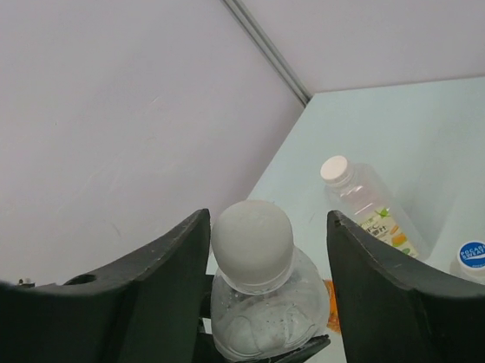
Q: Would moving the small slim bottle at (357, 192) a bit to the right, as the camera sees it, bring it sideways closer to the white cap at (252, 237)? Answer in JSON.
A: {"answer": "no"}
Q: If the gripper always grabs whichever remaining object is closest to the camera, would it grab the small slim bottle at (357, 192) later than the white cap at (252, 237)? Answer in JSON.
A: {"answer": "yes"}
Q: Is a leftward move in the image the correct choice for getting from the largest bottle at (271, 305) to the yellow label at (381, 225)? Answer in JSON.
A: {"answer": "no"}
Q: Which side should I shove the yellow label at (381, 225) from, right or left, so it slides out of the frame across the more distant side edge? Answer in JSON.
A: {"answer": "right"}
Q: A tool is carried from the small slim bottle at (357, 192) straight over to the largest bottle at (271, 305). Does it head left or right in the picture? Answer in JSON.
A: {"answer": "left"}
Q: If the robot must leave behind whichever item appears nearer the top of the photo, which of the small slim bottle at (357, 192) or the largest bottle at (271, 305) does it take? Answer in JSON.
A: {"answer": "the largest bottle"}
